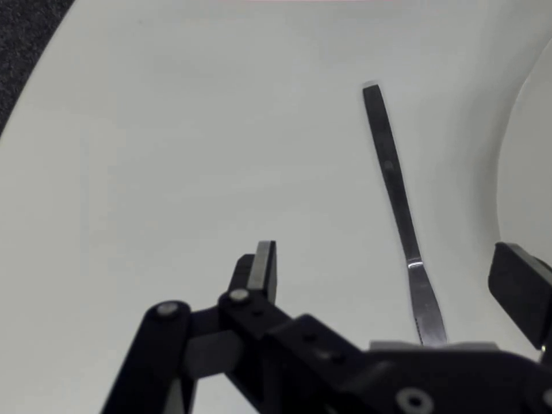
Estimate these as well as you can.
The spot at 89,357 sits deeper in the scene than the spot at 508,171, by 5.8 centimetres.
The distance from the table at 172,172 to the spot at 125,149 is 3.1 centimetres.
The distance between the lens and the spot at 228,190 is 24.5 centimetres.
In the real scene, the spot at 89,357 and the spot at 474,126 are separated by 28.6 centimetres, point to point.
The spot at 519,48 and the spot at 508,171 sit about 7.2 centimetres from each other.
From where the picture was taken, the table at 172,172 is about 24.6 centimetres away.
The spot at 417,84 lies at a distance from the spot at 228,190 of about 12.9 centimetres.
